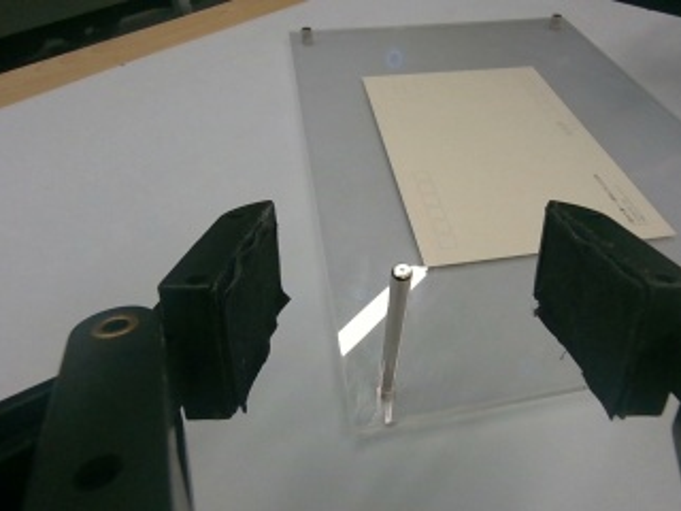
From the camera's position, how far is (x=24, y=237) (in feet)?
0.797

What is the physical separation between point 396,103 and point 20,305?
0.243 metres

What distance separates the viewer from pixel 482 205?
0.244 metres

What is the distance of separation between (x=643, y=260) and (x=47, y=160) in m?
0.313

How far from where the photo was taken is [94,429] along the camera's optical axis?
0.057m

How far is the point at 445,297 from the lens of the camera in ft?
0.671

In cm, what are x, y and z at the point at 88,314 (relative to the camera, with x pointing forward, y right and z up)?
(20.8, -10.8, -2.5)

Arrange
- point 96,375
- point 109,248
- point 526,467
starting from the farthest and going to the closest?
point 109,248
point 526,467
point 96,375

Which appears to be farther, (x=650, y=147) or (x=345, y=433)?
(x=650, y=147)

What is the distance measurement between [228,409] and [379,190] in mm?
191

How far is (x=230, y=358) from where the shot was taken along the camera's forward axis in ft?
0.257

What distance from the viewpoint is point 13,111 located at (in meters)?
0.326

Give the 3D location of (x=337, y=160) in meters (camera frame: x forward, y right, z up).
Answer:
(0.276, -0.001, 0.056)

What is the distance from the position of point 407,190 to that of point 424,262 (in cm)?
5.4

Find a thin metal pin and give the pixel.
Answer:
[394,341]

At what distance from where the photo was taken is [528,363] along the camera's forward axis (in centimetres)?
18.0

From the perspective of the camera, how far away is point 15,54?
5.345ft

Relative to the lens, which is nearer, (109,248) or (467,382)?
(467,382)
